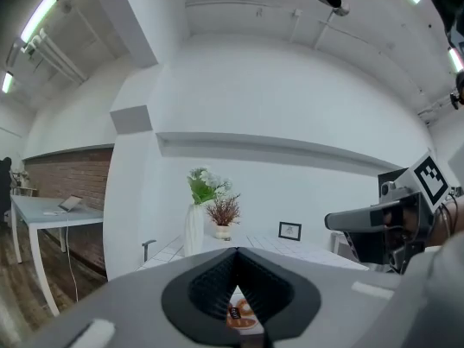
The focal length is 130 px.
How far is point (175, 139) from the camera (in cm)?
103.0
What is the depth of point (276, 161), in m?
1.066
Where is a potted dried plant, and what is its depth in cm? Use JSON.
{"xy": [224, 211], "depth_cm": 75.8}
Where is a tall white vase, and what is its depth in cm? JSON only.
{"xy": [194, 215], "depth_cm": 45.3}
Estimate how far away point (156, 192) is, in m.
0.990
